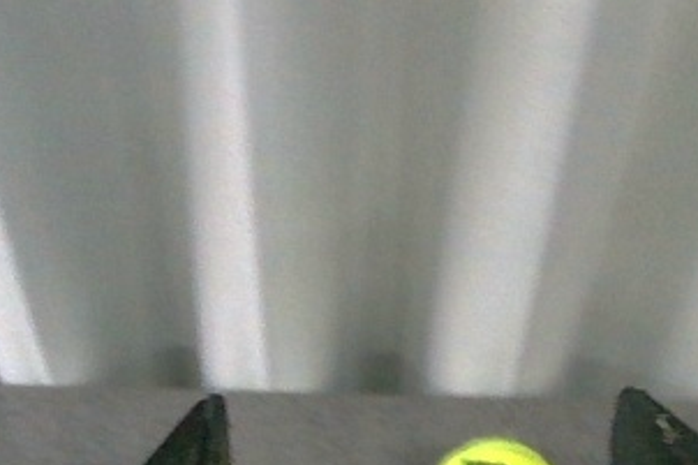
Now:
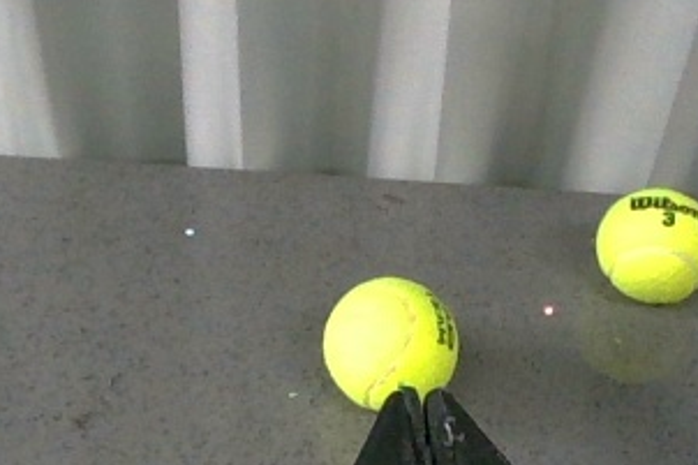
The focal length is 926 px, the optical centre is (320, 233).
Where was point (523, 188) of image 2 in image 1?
[375, 394]
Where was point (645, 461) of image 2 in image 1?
out of view
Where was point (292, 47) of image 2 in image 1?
[91, 261]
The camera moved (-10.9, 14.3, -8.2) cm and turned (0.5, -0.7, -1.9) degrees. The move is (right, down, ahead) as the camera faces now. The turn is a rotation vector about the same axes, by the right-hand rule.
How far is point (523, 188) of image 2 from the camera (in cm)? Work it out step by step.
Match in image 1: (375, 394)
Lens distortion: small
Corrected for the turn = (375, 394) rotated by (-0.5, 0.7, 1.9) degrees = (381, 404)
Parallax in y = 404 - 188 = 216 px
Pixels from centre = 404 - 233 = 171 px
Depth = (focal length × move down - pixels from centre × move ahead) / parallax = (926 × 14.3 - 171 × (-8.2)) / 216 = (13241.8 - (-1402.2)) / 216 = 14644 / 216 = 67.8 cm
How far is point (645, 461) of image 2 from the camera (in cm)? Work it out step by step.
Match in image 1: out of view, so can't triangulate
Depth by eye ≈ 45.5 cm
